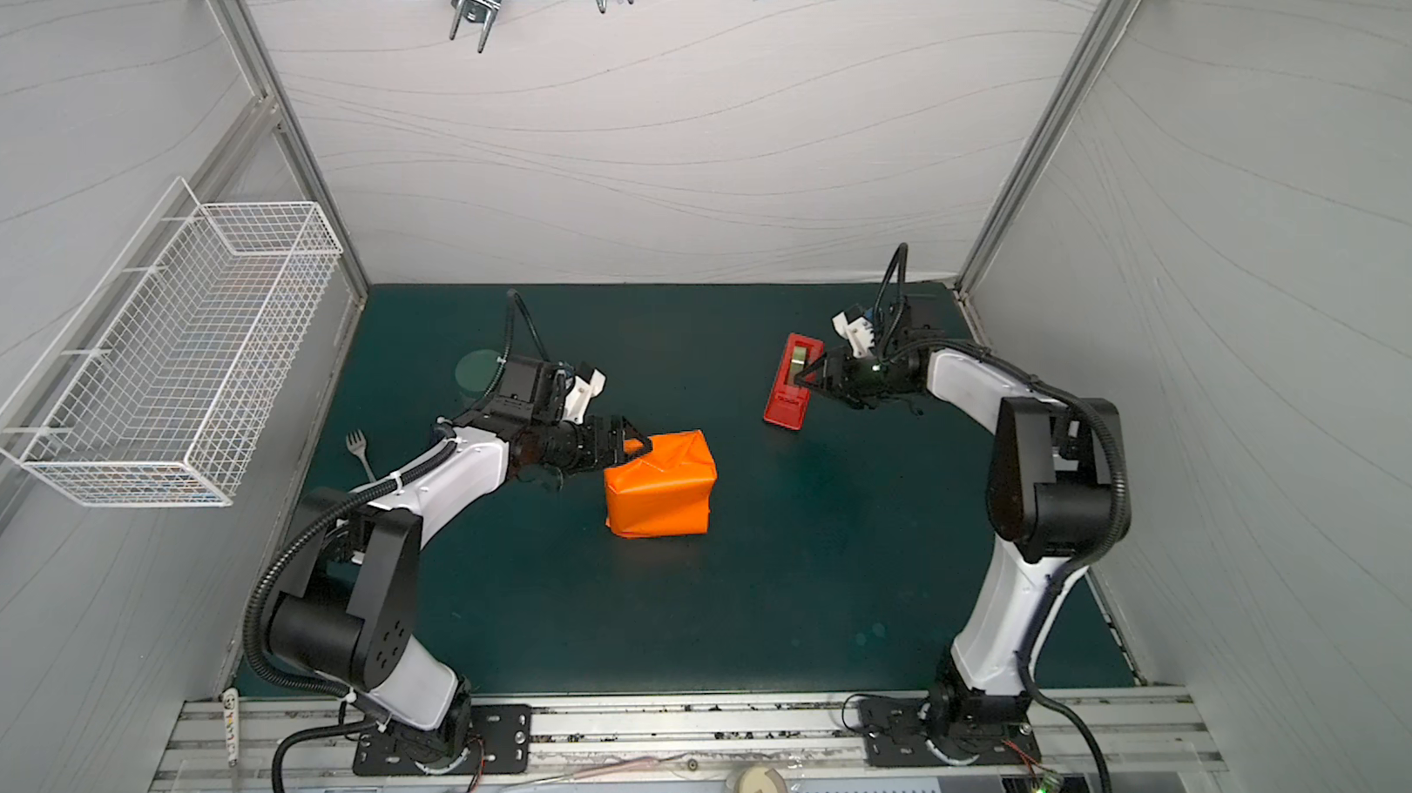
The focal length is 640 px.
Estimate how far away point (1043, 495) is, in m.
0.536
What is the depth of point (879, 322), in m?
0.937
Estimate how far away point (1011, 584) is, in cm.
58.6
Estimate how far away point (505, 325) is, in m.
0.760
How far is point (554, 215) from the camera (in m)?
1.173
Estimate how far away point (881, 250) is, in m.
1.233
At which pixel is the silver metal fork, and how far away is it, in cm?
(356, 442), 99.9 cm
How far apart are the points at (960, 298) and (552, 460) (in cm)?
92.1
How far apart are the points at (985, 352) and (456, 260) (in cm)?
92.8
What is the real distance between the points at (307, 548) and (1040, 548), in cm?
59.0
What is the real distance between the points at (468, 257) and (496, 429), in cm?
65.4
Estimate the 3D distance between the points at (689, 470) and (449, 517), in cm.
35.2
